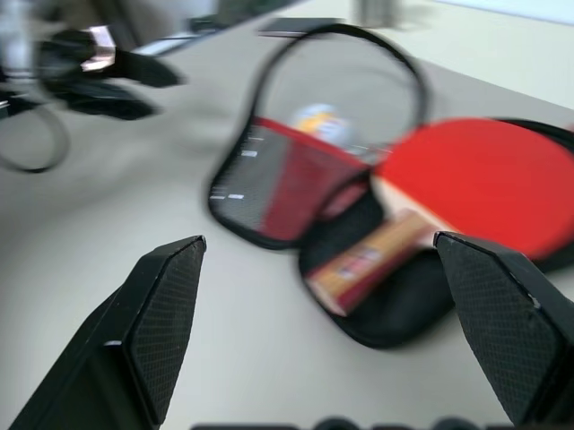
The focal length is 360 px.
Query: Can you measure the surface at [483, 346] to the surface at [120, 345]? Tell me briefly.
Result: Straight line: 7.6 cm.
Query: From the viewpoint of this shot, is the surface at [499, 333] under 10 cm away? Return a boolean.
Result: True
Query: distance from camera to the surface at [545, 340]? Tell me briefly.
Result: 6.0 cm.
Query: Range to the surface at [547, 307]? Tell me briefly.
Result: 6.2 cm from the camera.
